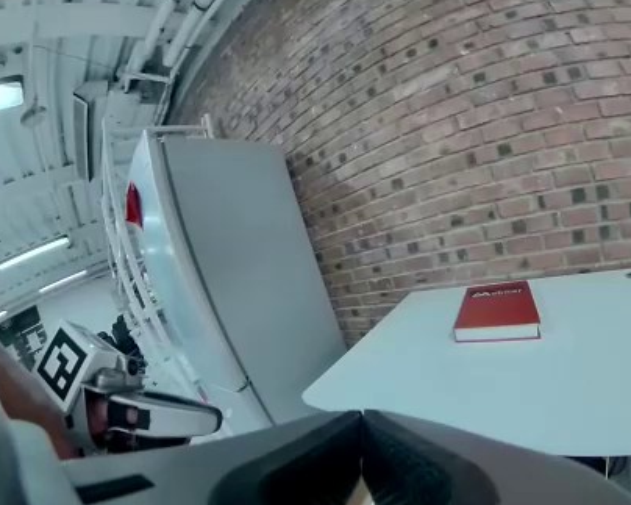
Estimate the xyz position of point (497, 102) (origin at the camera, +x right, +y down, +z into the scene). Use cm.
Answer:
(50.2, -47.9, 53.7)

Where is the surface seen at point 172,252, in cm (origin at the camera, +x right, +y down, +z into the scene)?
(-42.3, -1.2, 68.3)

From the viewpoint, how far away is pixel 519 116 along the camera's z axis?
503 millimetres

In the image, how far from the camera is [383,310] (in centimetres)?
96.3

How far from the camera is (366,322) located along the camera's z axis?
1042mm

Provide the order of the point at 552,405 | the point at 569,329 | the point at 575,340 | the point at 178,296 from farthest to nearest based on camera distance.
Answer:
the point at 178,296, the point at 569,329, the point at 575,340, the point at 552,405

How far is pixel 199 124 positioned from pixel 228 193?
1.274 metres

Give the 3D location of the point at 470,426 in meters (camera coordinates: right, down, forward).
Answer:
(0.190, 0.216, 0.204)

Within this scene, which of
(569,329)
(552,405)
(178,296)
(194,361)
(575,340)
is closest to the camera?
(552,405)

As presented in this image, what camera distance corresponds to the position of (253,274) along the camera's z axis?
845mm

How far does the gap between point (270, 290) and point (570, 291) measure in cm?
94.3

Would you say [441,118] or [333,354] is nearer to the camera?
[441,118]

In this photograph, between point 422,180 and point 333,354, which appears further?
point 333,354

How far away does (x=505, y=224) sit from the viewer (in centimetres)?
58.8

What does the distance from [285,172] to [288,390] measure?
897mm

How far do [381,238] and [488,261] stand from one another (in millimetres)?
403

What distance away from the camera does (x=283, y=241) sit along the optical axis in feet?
3.192

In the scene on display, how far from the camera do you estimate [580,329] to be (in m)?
0.251

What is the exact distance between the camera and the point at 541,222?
51.0cm

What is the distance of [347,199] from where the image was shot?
3.195ft

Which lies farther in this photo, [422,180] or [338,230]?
[338,230]

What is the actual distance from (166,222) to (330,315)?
738 millimetres

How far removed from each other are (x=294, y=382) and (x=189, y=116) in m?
2.074
